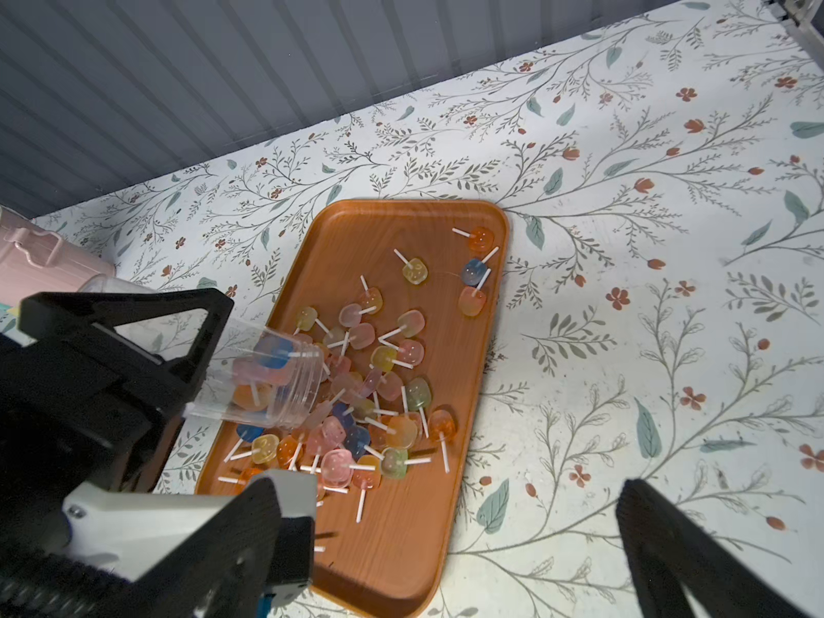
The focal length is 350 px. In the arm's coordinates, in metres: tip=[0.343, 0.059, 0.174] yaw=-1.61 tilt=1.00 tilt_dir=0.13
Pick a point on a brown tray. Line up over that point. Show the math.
Brown tray: at (377, 569)
Where the gripper would land: (517, 509)
Error right in the picture ≈ -0.098 m
Error up in the picture ≈ -0.034 m
Picture right, in the arm's axes = (cos(yaw), sin(yaw)) = (cos(-1.61), sin(-1.61)) = (-0.039, -0.999)
Picture up, in the arm's axes = (-sin(yaw), cos(yaw)) = (0.999, -0.039)
Move = error right × picture right + error up × picture up = -0.098 × (-0.039, -0.999) + (-0.034) × (0.999, -0.039) = (-0.030, 0.099) m
New position = tip + move = (0.343, 0.059) + (-0.030, 0.099) = (0.313, 0.158) m
Length of the move = √((-0.030)² + 0.099²) = 0.103 m
Already lined up (within 0.02 m)? 0.103 ≥ 0.02, so no
